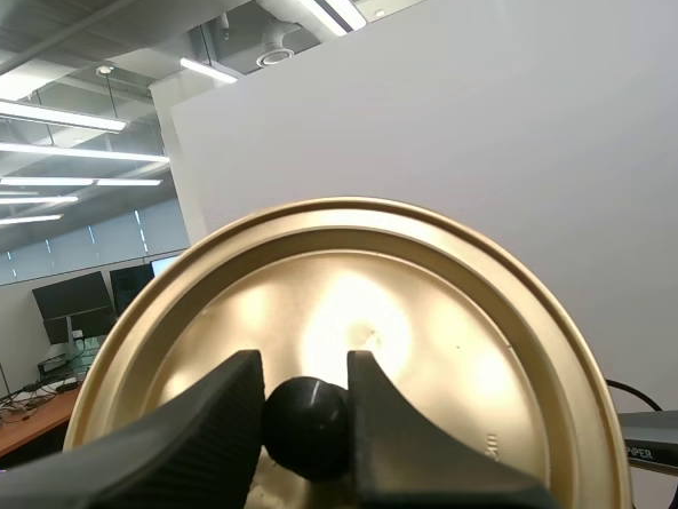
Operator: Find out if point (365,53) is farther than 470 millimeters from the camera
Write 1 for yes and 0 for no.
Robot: 1
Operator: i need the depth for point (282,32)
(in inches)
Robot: 111.7
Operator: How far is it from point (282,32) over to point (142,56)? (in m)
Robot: 0.918
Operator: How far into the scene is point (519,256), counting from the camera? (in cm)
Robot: 62.5
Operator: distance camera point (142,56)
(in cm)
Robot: 287.0
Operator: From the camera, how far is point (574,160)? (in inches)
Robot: 23.1
